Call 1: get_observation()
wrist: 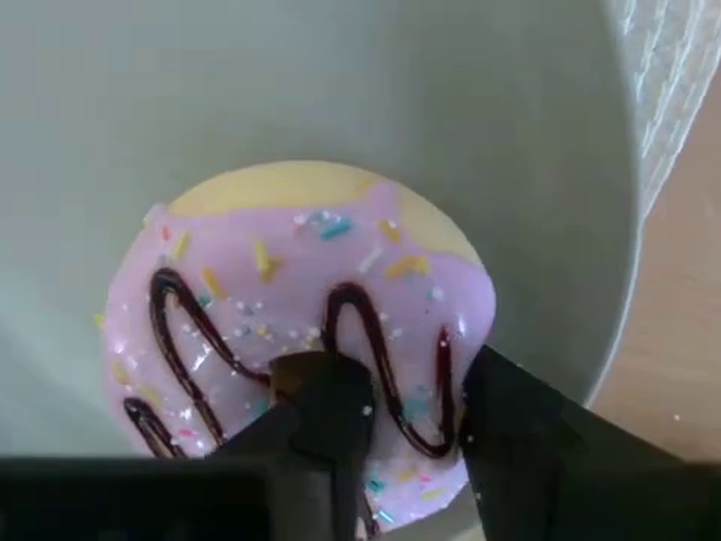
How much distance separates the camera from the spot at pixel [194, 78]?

Maybe 103 mm.

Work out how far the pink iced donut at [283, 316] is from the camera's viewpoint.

That's 85 mm.

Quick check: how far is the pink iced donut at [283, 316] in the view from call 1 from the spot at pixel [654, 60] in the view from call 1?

Straight line: 83 mm.

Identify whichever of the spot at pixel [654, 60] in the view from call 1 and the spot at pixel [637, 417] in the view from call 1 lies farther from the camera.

The spot at pixel [637, 417] in the view from call 1 is farther.

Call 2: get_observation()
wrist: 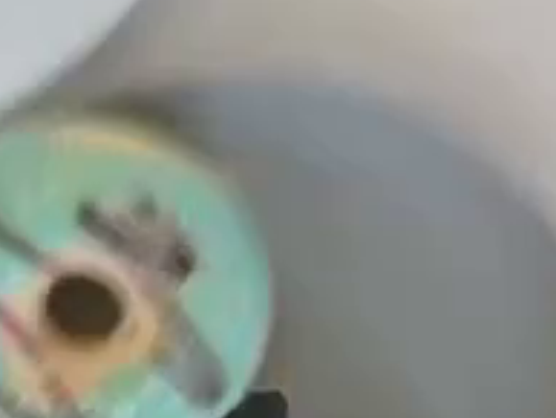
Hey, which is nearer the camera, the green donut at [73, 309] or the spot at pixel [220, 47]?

That's the green donut at [73, 309].

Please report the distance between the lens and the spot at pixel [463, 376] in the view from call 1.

Depth: 84 mm.

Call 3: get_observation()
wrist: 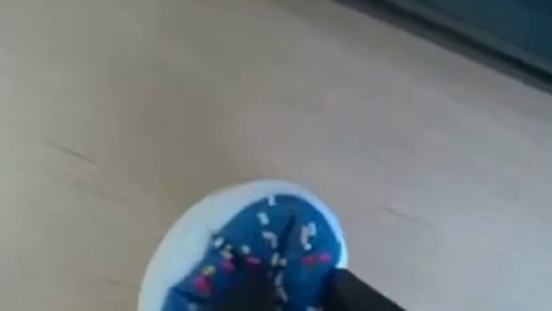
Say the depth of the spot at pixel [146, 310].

About 111 mm.

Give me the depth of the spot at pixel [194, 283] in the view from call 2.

Somewhere near 205 mm.

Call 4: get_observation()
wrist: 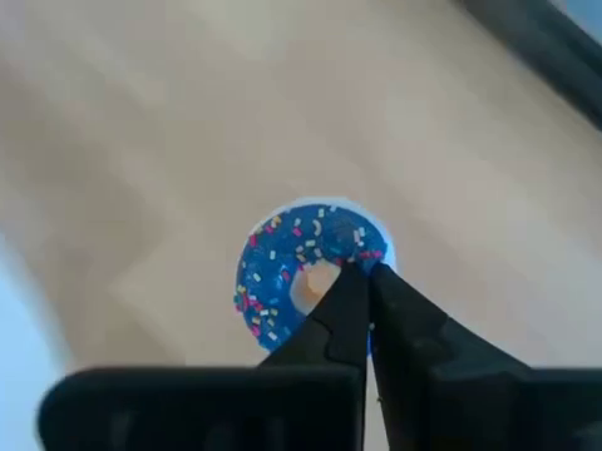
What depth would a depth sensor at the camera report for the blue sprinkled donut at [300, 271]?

Its depth is about 119 mm.

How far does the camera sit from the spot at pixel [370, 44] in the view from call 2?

The depth is 241 mm.

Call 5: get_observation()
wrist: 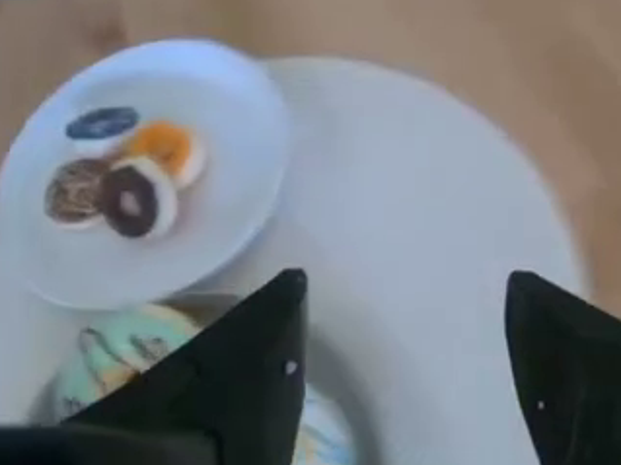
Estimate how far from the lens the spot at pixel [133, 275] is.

Depth: 384 mm.

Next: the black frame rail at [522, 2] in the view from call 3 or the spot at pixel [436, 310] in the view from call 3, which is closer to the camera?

The black frame rail at [522, 2] in the view from call 3 is closest.

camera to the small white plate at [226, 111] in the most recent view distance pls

Roughly 424 mm.

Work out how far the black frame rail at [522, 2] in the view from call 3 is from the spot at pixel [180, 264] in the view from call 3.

roughly 84 mm

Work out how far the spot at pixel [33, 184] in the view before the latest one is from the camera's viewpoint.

240 mm, roughly.

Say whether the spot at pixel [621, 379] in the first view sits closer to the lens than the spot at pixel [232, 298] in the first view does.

nope

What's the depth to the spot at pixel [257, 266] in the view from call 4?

The spot at pixel [257, 266] in the view from call 4 sits about 122 mm away.

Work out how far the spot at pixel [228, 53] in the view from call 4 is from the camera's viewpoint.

About 232 mm.

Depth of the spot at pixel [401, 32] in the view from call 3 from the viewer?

It's about 129 mm away.

